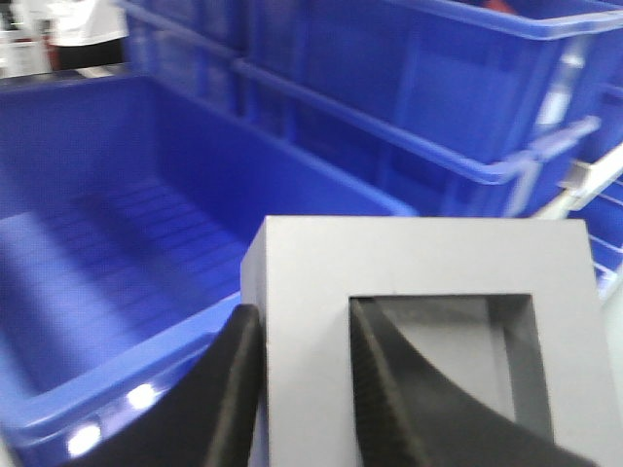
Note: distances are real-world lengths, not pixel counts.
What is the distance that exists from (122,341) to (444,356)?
1.363 ft

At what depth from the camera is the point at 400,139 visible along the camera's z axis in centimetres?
59.7

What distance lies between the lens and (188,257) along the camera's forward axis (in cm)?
59.5

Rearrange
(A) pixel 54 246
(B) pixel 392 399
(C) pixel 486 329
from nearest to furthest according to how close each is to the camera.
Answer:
(B) pixel 392 399
(C) pixel 486 329
(A) pixel 54 246

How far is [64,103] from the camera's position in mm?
605

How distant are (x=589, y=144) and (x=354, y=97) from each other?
1.364ft

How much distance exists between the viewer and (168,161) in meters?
0.698

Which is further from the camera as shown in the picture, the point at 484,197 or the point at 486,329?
the point at 484,197

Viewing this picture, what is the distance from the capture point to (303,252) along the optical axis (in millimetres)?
114

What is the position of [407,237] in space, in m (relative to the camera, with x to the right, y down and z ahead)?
(0.027, 0.007, 0.120)

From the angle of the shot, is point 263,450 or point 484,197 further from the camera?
point 484,197

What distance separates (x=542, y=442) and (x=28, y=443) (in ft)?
0.731

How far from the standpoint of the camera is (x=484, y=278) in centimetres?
12.1

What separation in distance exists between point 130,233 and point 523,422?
1.889 feet

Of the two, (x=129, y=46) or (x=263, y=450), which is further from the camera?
(x=129, y=46)

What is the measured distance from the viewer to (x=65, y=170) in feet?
2.108

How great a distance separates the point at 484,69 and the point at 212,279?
37.8 cm

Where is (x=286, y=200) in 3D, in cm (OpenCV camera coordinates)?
(-1.5, -1.2, 54.1)

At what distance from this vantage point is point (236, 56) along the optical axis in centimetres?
79.8

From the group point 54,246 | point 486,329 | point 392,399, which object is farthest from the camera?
point 54,246

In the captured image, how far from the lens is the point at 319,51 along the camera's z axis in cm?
65.3

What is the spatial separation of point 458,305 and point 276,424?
57mm

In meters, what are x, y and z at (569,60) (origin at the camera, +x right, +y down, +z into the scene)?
(0.299, -0.168, 0.535)
